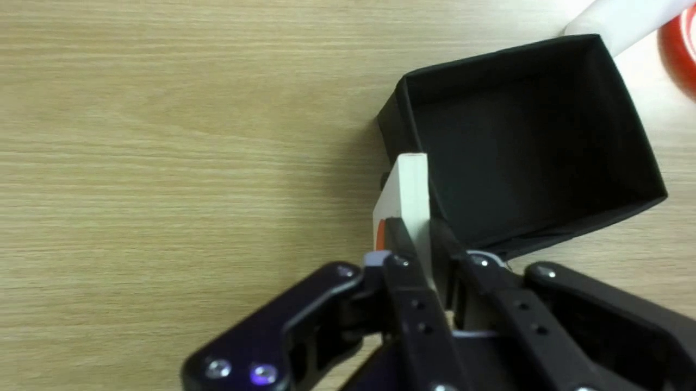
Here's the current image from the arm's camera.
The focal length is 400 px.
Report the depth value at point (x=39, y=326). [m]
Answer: 0.268 metres
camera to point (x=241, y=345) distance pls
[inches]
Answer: 3.5 inches
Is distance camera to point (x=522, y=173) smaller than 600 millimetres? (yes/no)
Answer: Yes
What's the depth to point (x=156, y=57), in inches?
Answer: 12.4 inches
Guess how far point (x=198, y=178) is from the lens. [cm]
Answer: 30.1 centimetres
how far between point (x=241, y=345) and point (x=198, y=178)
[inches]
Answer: 9.2 inches
